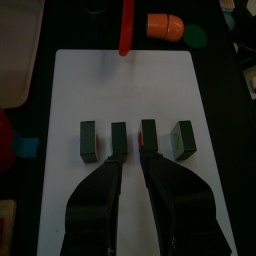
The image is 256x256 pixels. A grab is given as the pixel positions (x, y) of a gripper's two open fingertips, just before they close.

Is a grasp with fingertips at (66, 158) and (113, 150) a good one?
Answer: No

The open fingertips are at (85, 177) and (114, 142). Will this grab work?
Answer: No

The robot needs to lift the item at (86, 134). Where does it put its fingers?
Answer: [[75, 147], [105, 144]]

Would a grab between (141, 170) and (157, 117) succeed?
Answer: Yes

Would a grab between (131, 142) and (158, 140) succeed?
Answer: Yes

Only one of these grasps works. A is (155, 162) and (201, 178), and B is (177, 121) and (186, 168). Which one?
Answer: B

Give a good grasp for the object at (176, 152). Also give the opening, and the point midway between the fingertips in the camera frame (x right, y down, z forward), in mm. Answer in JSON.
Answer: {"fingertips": [[158, 148], [199, 140]], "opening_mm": 68, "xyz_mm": [80, 16, 238]}

